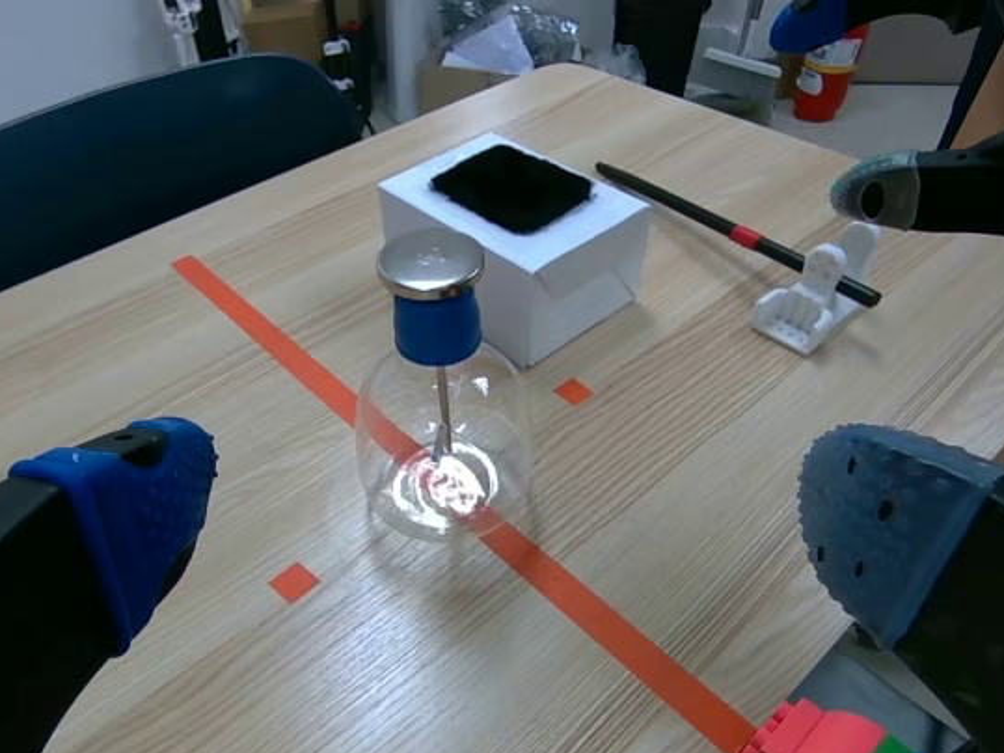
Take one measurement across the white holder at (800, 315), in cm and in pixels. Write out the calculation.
True span ≈ 9.3 cm
Edge pixels: (774, 339), (877, 243)
Span in pixels = sqrt((877 - 774)^2 + (339 - 243)^2) = 141 px
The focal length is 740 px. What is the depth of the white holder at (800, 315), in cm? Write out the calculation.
Depth = focal length * true span / span in pixels = 740 * 9.3 / 141 = 48.8 cm
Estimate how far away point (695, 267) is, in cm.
57.1
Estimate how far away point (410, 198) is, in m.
0.503
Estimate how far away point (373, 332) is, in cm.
52.9
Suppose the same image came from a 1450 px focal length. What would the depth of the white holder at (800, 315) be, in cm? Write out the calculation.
Depth = focal length * true span / span in pixels = 1450 * 9.3 / 141 = 95.6 cm
